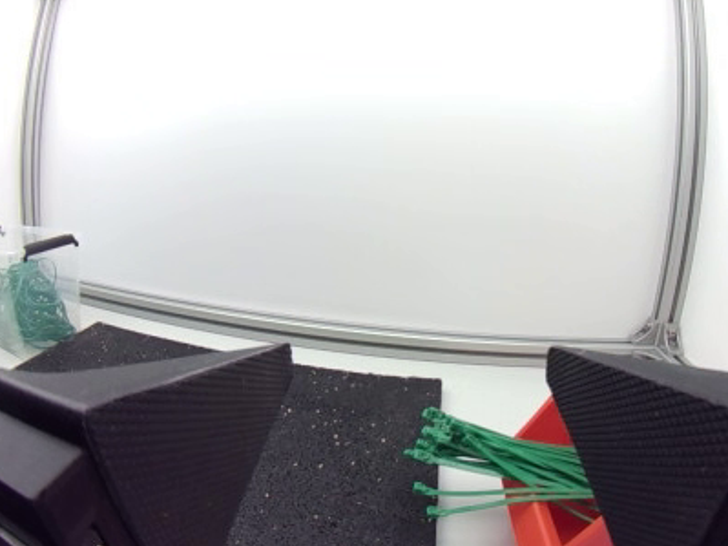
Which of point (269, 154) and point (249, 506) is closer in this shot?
point (249, 506)

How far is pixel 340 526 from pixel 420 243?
43.3 cm

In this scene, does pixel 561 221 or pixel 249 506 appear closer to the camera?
pixel 249 506

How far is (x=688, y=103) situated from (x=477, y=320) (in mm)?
491

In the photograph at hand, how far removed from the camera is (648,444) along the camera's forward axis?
0.198 feet

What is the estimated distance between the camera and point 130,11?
624 millimetres

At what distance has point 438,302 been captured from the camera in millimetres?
645

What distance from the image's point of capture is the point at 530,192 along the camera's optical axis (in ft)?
1.889

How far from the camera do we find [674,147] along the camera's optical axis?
1.646 feet

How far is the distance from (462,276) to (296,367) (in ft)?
0.932

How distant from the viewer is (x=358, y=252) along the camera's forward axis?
65.0cm

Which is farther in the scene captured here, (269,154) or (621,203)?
(269,154)

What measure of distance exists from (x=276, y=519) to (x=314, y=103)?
0.557 m

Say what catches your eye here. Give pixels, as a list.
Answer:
- ties (497,466)
- red box (566,528)

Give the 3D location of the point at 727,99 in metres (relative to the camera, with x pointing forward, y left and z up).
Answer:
(0.375, -0.501, 0.241)

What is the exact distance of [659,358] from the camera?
510mm

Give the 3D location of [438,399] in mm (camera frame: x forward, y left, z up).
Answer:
(488, -88, -156)

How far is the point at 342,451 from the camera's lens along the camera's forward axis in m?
0.390
